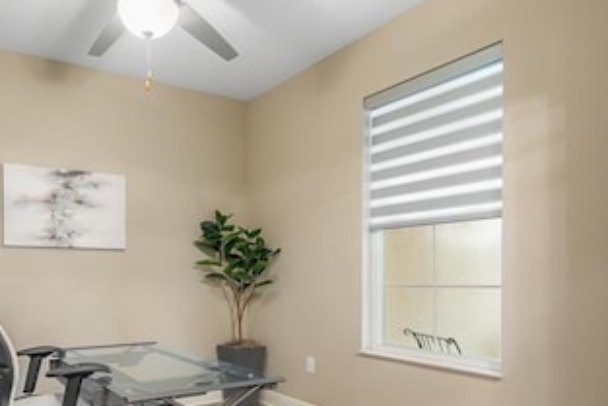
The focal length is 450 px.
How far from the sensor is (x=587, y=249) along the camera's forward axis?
2.46 meters

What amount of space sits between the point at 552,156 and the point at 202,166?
8.51 ft

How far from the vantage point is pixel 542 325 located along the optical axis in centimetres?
253

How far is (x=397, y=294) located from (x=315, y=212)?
895 millimetres

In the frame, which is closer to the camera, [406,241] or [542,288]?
[542,288]

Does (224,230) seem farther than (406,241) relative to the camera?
Yes

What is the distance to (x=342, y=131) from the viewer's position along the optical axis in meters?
3.66

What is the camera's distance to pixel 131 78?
3.76 meters

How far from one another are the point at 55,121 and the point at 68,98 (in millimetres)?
221

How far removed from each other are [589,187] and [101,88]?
320 cm

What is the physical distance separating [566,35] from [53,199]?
3190 mm

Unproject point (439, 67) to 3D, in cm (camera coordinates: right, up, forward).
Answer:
(72, 76, 316)

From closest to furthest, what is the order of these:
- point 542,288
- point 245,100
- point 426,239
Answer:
point 542,288, point 426,239, point 245,100

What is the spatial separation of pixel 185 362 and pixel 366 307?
161cm

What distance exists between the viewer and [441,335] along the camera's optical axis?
304 cm

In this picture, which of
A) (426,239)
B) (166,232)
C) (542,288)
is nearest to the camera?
(542,288)

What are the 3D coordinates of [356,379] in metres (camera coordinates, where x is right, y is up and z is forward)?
(0.34, -1.27, 3.24)

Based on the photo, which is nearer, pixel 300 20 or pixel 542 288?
pixel 542 288

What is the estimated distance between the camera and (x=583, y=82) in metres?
2.61

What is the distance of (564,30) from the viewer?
2.72 metres

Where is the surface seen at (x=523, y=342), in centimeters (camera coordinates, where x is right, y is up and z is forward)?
(106, -74, 257)

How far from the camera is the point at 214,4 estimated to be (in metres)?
2.95

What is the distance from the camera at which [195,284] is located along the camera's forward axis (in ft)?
12.9
